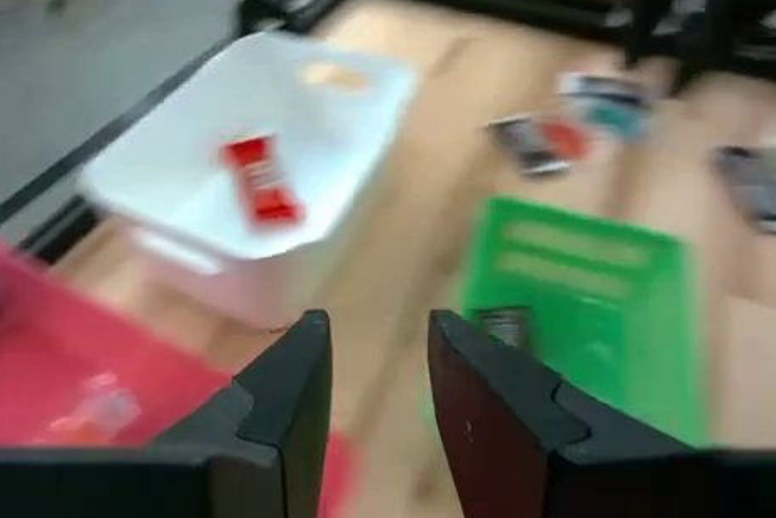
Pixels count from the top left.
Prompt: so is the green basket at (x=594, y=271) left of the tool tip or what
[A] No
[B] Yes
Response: A

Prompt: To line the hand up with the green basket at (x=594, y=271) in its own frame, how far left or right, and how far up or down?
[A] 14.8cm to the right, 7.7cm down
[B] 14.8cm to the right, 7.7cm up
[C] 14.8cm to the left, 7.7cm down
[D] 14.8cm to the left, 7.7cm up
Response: A

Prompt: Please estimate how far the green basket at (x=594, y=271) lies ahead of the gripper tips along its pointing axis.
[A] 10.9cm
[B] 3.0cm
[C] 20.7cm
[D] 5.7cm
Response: C

